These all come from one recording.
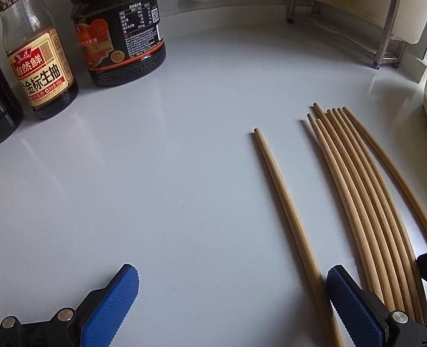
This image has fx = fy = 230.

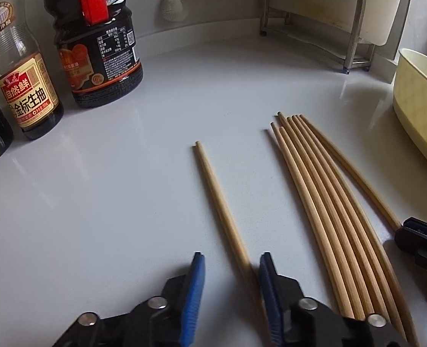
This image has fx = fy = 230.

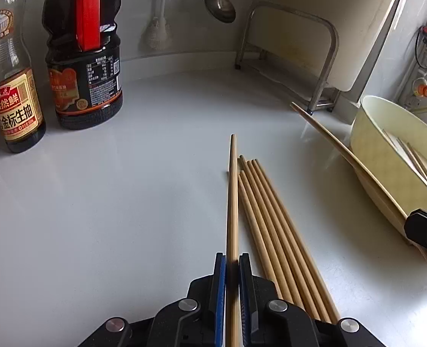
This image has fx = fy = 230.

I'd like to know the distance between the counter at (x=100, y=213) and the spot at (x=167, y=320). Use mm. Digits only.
146
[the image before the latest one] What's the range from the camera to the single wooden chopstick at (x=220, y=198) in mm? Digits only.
153
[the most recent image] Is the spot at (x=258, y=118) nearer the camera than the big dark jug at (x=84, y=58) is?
no
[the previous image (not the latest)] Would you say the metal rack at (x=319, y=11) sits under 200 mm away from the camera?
no
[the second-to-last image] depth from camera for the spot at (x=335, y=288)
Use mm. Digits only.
106
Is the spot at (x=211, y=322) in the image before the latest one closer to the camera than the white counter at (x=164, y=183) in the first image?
yes
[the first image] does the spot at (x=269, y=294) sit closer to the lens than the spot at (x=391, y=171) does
yes
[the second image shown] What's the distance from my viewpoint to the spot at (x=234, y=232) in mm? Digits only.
136
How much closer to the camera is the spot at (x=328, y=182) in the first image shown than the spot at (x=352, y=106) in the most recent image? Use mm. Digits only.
226
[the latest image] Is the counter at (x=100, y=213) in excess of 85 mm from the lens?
yes
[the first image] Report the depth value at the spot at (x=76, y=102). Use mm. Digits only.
238
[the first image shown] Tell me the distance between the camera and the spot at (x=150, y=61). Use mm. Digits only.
243
